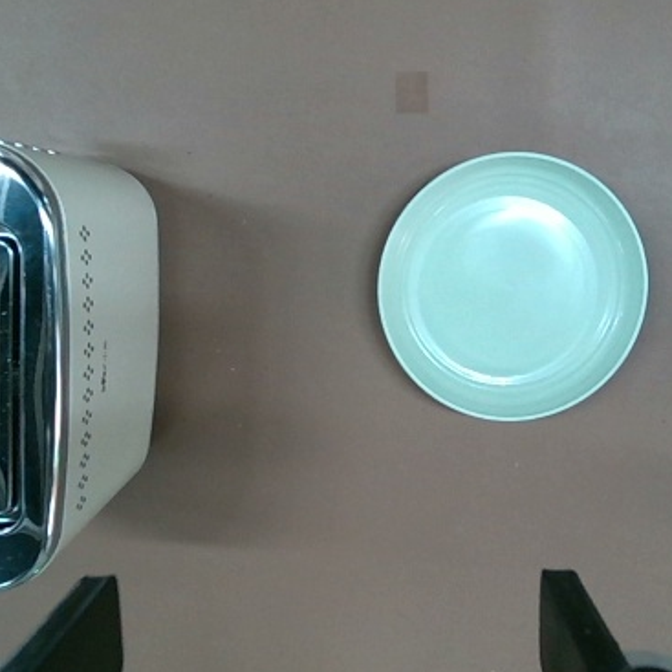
Which edge of the image, right or left, is the toaster located at (17, 249) closer to than the gripper is? -> left
Which border of the image, left or right, is farther from the toaster located at (17, 249)? -> right
